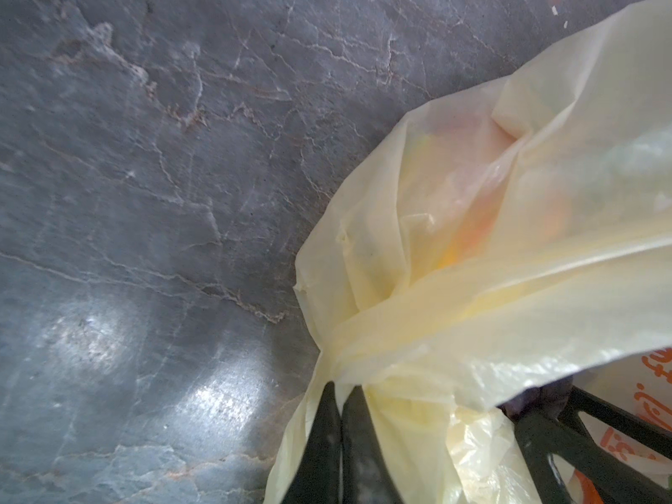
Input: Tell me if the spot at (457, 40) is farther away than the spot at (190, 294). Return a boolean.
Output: True
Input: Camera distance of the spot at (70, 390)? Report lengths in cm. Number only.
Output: 10.0
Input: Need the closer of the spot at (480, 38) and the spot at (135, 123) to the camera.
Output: spot at (135, 123)
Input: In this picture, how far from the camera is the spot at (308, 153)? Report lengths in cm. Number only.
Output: 12.2
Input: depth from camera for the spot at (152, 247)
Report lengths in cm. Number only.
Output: 10.4
